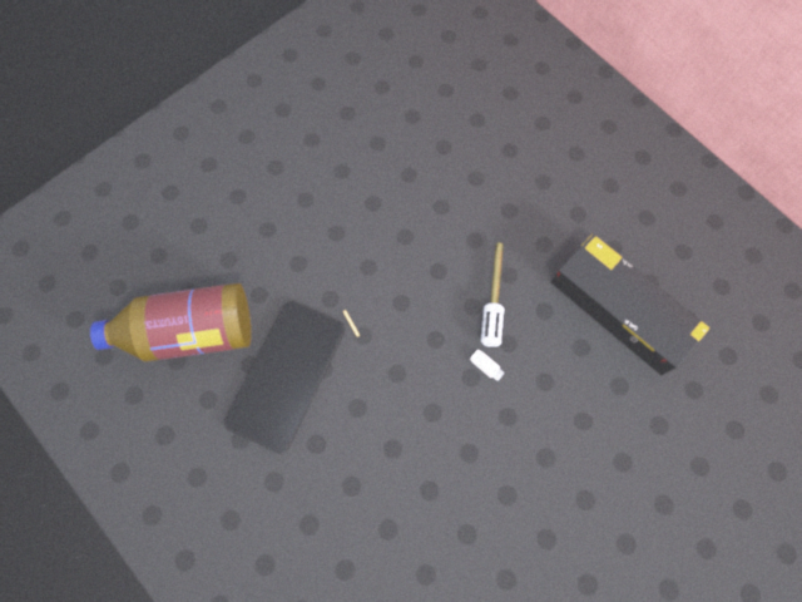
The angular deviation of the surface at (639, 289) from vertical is 90 deg.
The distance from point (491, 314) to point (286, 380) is 237 mm.
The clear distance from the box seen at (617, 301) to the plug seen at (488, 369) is 117 mm.
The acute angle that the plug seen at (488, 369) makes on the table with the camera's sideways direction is 41 deg.
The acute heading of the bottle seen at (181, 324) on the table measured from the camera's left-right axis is 8 deg.
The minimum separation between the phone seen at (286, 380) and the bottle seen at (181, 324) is 13 mm.
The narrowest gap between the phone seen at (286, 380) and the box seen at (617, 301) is 242 mm.
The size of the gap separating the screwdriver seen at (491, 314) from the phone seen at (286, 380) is 152 mm.
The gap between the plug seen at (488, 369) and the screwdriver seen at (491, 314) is 9 mm.
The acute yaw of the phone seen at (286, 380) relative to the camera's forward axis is 23 deg.
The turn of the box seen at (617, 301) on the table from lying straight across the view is 43 deg.
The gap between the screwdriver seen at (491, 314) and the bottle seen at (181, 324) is 254 mm.
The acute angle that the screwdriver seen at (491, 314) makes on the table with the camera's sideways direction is 83 deg.
